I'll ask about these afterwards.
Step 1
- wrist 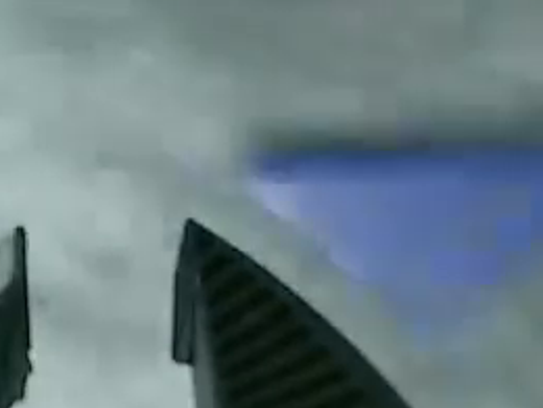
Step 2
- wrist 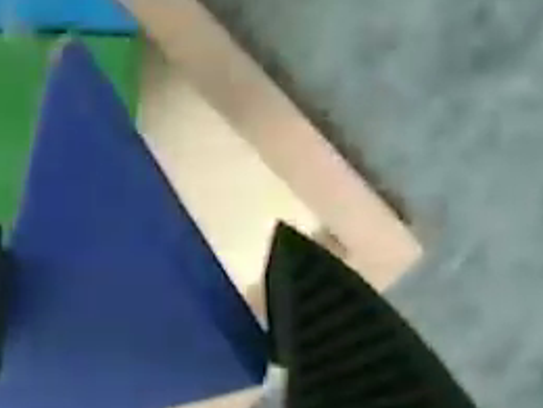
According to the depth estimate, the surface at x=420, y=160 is 0.161m from the camera.
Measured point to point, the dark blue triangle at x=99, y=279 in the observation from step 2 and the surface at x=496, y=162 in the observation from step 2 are 0.074m apart.
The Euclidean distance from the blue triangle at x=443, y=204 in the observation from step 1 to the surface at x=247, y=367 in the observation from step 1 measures 0.063m.
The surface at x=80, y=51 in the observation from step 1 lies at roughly 0.142m from the camera.
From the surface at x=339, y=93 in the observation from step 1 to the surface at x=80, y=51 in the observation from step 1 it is 0.040m.
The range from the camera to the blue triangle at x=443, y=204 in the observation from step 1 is 0.156m.
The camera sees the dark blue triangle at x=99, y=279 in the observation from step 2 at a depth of 0.119m.
